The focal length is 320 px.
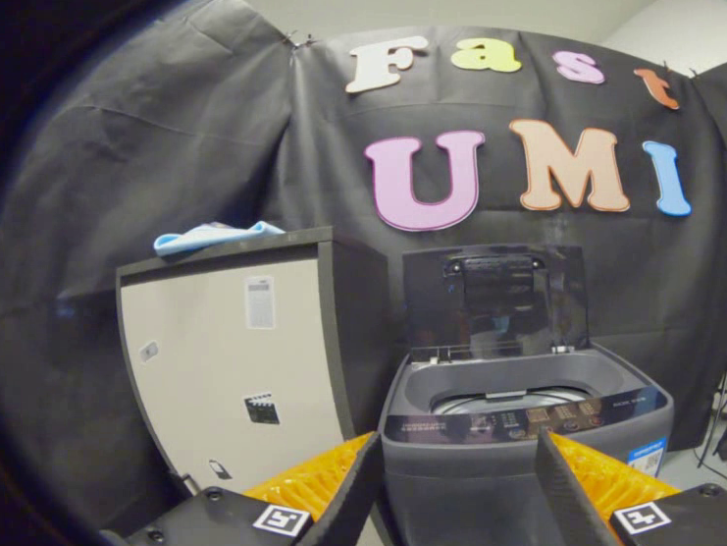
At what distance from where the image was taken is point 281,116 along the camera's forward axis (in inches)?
33.87

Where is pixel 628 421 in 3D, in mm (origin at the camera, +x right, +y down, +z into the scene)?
(263, 175, 212)

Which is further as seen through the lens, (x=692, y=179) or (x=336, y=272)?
(x=692, y=179)

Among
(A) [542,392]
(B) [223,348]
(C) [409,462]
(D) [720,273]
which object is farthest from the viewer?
(D) [720,273]

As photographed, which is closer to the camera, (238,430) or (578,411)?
(578,411)

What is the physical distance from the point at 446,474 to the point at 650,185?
971 millimetres

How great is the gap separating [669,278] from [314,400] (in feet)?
3.05

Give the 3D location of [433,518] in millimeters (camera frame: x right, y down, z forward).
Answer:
(51, 312, 255)

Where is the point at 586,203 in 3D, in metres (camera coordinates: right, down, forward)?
(0.547, -0.229, 0.665)

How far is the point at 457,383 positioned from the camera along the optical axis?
1.632 feet

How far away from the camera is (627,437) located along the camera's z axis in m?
0.20

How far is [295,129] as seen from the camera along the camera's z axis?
2.841 feet

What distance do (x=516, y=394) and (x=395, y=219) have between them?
21.34 inches

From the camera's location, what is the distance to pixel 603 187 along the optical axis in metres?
0.65

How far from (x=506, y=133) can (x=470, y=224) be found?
32.1cm

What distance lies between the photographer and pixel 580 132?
0.68 metres

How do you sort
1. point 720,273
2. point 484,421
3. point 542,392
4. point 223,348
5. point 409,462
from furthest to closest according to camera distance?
point 720,273 > point 542,392 > point 223,348 > point 484,421 > point 409,462

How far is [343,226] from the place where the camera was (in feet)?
2.74

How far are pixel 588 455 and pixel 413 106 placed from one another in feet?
3.13

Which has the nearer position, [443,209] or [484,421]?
[484,421]

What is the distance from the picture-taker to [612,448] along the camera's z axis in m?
0.20

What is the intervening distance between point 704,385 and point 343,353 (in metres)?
1.13

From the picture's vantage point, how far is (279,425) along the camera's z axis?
31.9 cm
